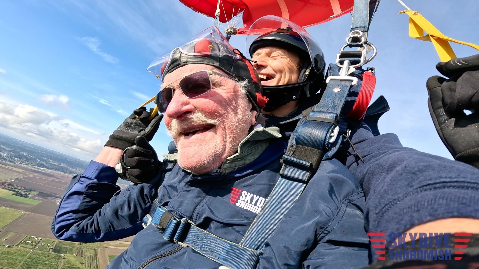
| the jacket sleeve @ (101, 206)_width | 16 cm |
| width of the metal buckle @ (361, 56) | 5 cm |
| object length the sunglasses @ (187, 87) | 13 cm |
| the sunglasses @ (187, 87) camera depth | 41 cm |
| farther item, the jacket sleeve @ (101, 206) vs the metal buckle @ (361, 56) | The jacket sleeve |
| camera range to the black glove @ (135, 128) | 59 cm |
